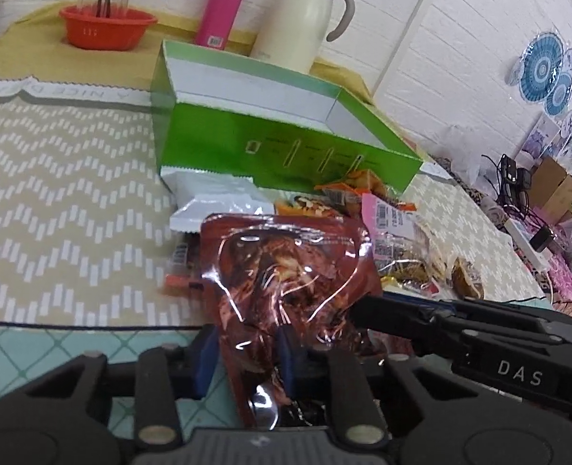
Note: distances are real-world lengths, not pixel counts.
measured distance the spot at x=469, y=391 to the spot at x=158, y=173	27.2 cm
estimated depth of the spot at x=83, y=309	16.5 cm
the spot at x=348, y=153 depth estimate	32.7 cm
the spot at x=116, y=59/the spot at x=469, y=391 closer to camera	the spot at x=469, y=391
